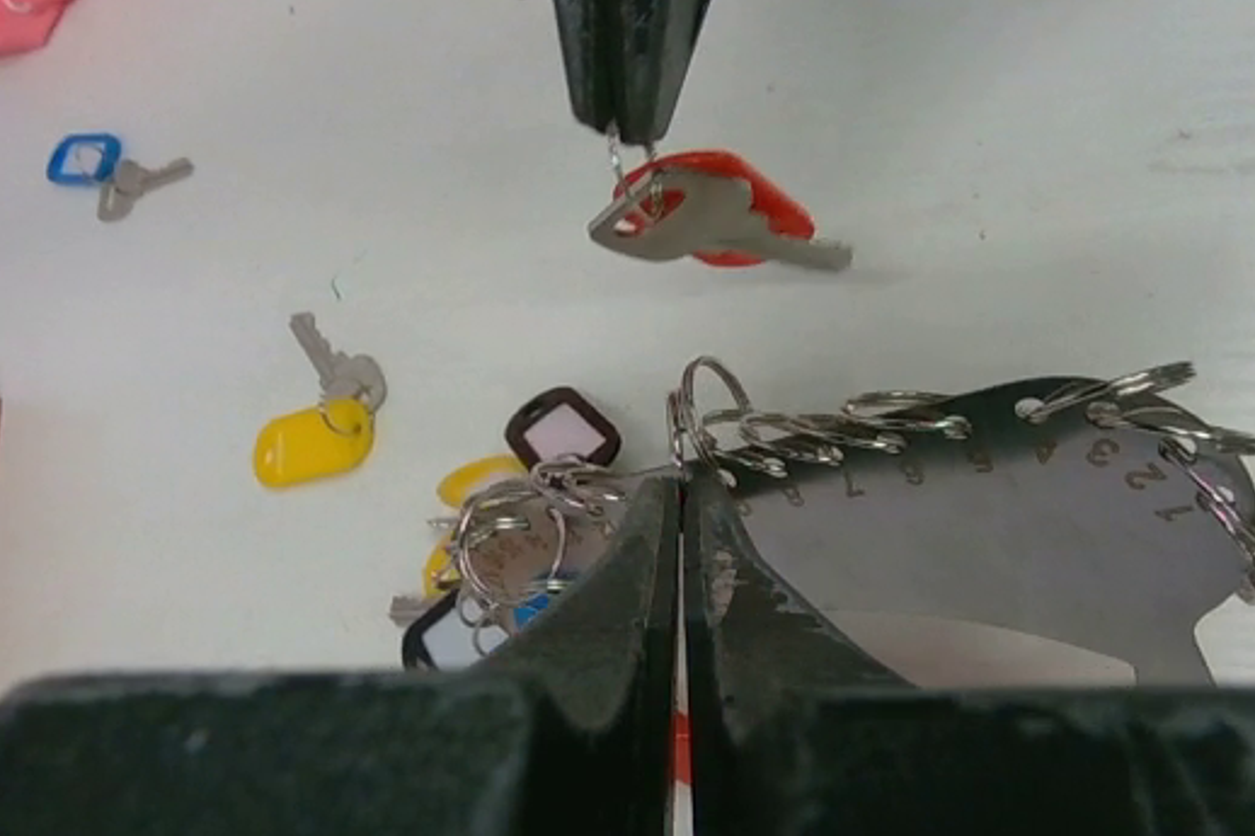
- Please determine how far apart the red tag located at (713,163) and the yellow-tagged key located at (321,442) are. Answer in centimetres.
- about 19 cm
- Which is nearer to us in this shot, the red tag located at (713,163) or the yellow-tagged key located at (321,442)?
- the red tag
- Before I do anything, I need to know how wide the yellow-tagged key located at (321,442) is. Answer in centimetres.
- about 2 cm
